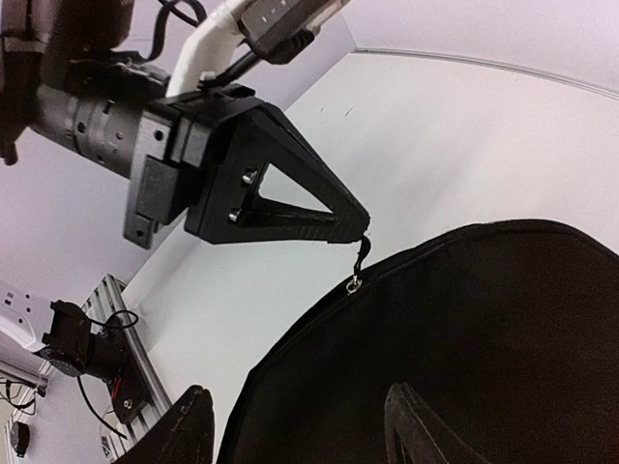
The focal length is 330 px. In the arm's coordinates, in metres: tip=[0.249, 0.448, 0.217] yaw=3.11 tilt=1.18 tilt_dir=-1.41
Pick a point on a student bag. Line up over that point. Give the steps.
Student bag: at (484, 367)
Spot straight below the gripper: (414, 430)
Offset right in the picture ≈ 0.061 m
Offset up in the picture ≈ 0.022 m
Picture right, in the arm's axes = (cos(yaw), sin(yaw)) = (cos(3.11), sin(3.11)) = (-1.000, 0.032)
Picture up, in the arm's axes = (-sin(yaw), cos(yaw)) = (-0.032, -1.000)
Move = offset right × picture right + offset up × picture up = 0.061 × (-1.000, 0.032) + 0.022 × (-0.032, -1.000) = (-0.062, -0.020) m
Target = tip + move = (0.249, 0.448) + (-0.062, -0.020) = (0.187, 0.428) m
Distance to move = √((-0.062)² + (-0.020)²) = 0.065 m
Lined up before moving (within 0.02 m)? 0.065 ≥ 0.02, so no
